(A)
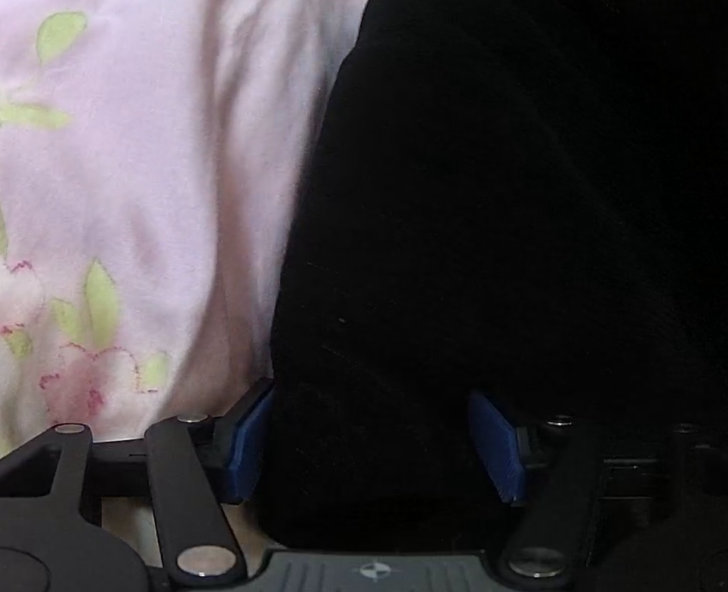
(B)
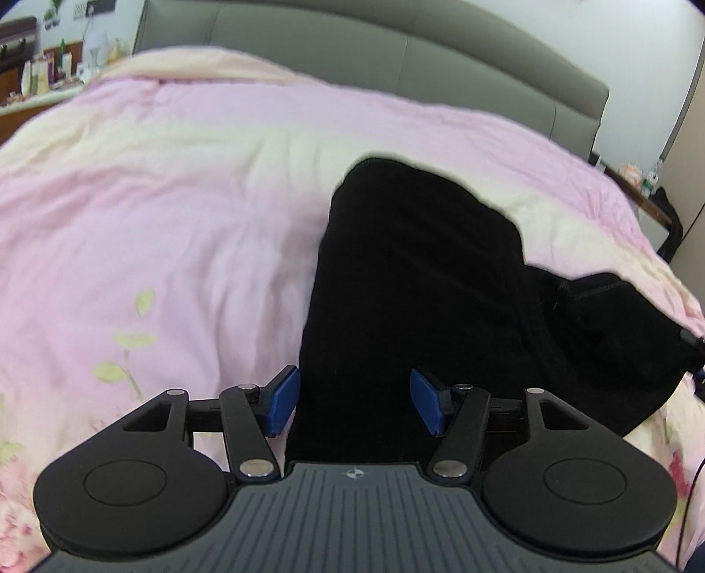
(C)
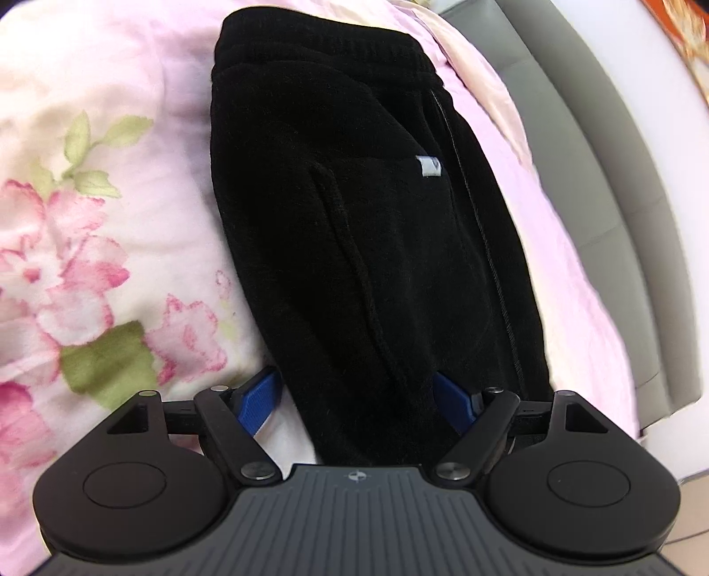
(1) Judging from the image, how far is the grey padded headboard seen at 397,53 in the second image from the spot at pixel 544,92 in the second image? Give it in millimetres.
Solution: 662 mm
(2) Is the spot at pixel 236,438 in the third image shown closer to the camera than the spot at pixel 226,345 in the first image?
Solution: yep
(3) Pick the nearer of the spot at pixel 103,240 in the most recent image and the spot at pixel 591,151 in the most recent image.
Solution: the spot at pixel 103,240 in the most recent image
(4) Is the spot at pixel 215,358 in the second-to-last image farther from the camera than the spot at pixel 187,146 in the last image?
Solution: yep
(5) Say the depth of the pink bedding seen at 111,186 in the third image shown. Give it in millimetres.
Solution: 99 mm
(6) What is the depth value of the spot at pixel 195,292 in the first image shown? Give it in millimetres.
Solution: 156 mm
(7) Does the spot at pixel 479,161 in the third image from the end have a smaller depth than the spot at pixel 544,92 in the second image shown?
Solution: yep
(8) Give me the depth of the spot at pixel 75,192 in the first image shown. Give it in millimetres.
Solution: 145 mm
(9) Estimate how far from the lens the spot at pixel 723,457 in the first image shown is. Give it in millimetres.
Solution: 81 mm
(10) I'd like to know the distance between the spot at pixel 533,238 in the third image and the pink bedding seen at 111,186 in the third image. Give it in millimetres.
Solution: 587 mm
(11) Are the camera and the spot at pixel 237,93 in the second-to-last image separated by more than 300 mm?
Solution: yep
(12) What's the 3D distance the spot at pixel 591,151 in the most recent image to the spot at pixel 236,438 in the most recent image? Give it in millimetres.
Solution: 1201 mm
